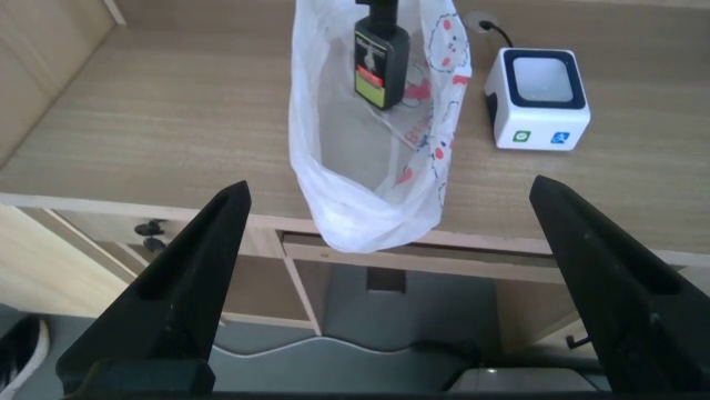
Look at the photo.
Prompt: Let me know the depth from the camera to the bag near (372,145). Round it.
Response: approximately 0.45 metres

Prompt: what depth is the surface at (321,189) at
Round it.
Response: approximately 0.32 metres

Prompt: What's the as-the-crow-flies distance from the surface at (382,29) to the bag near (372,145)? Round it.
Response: approximately 0.13 metres

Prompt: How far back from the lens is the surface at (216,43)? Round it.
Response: approximately 0.56 metres

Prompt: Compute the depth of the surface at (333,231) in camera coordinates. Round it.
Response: approximately 0.34 metres

